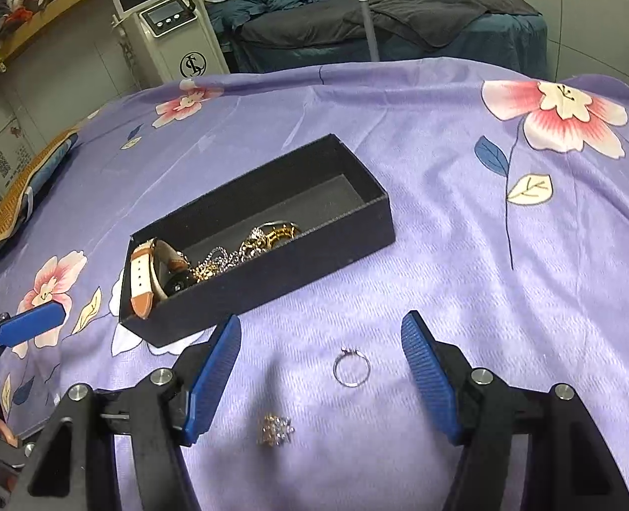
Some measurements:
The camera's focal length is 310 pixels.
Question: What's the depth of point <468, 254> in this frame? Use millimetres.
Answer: 163 mm.

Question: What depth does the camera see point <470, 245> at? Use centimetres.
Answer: 16.4 cm.

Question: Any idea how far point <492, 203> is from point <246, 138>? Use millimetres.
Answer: 294 mm.

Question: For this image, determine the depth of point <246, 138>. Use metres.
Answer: 0.359 m.

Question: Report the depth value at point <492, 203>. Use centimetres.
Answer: 19.0 cm.

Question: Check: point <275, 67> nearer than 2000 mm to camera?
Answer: Yep.

